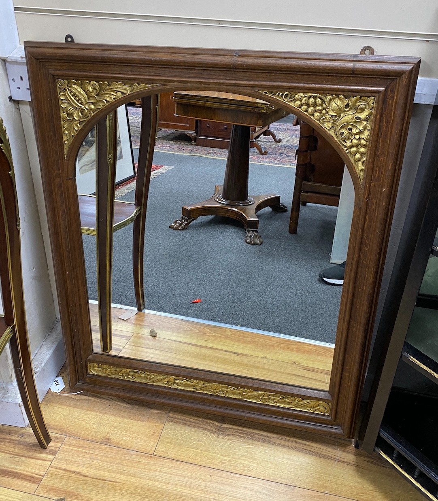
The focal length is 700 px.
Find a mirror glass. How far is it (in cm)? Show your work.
Location: (215, 251)
Endpoints: (203, 91), (251, 376)
Size in pixels = √((251 − 203)² + (376 − 91)²) = 289 px
Real size ≈ 78.9 cm
Distance from the camera = focal length × real size ÷ size in pixels = 700 × 78.9 ÷ 289 = 191.1 cm
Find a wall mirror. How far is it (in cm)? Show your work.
Location: (286, 291)
Endpoints: (175, 48), (277, 423)
Size in pixels = √((277 − 175)² + (423 − 48)²) = 389 px
Real size ≈ 99.7 cm
Distance from the camera = focal length × real size ÷ size in pixels = 700 × 99.7 ÷ 389 = 179.4 cm
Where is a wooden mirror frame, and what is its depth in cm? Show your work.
Location: (253, 75)
Endpoints: (160, 47), (328, 432)
Size in pixels = √((328 − 160)² + (432 − 47)²) = 420 px
Real size ≈ 93.8 cm
Distance from the camera = focal length × real size ÷ size in pixels = 700 × 93.8 ÷ 420 = 156.3 cm
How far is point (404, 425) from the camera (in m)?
1.655
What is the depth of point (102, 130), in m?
1.686
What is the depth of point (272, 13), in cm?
148.4
